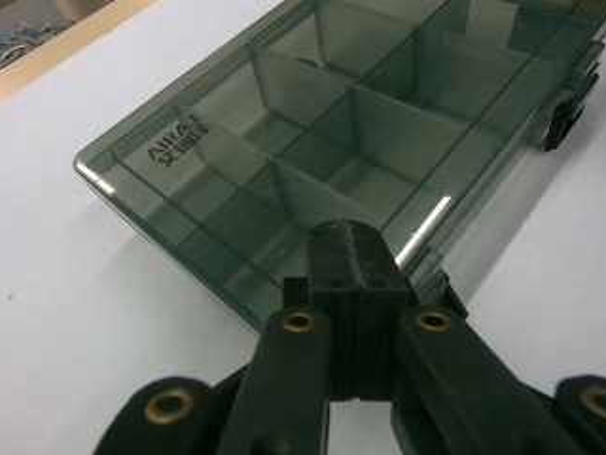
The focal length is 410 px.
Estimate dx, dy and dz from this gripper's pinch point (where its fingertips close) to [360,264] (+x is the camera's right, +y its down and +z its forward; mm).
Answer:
(1, 1, -28)

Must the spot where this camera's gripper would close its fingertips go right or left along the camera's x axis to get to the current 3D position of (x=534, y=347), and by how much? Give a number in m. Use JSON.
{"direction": "right", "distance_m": 0.067}

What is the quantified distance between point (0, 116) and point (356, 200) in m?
0.258

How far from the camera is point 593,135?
0.182m

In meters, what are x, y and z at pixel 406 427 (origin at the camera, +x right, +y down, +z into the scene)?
(0.018, 0.034, 0.070)

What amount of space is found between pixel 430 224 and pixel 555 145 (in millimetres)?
106

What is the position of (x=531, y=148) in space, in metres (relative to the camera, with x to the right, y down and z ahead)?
(0.104, -0.036, 0.185)

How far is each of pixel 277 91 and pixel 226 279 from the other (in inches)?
4.66

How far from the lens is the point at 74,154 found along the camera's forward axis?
24.2 cm

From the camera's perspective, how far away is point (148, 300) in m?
0.176

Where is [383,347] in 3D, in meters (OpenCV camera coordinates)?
(0.016, 0.023, 0.079)

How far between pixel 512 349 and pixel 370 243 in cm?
8.2

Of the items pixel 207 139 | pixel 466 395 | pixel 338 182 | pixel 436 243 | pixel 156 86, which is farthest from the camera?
pixel 156 86

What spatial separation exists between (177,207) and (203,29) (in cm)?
20.2

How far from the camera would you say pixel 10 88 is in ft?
1.113

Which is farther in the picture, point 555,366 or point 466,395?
point 555,366

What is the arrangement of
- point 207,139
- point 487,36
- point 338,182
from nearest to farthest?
point 207,139
point 338,182
point 487,36

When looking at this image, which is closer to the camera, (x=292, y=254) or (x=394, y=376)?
(x=394, y=376)

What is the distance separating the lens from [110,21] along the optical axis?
1.221 feet

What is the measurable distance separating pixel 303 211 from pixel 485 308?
0.249 feet

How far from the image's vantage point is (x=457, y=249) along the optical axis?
0.163m

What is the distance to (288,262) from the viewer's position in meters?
0.170

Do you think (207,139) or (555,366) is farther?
(207,139)

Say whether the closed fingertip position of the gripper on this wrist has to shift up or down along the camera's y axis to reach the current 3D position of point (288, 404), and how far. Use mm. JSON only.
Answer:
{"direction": "down", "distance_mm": 17}

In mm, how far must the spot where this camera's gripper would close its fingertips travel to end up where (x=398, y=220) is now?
18

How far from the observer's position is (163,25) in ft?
1.011

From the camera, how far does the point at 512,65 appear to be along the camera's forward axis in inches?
6.42
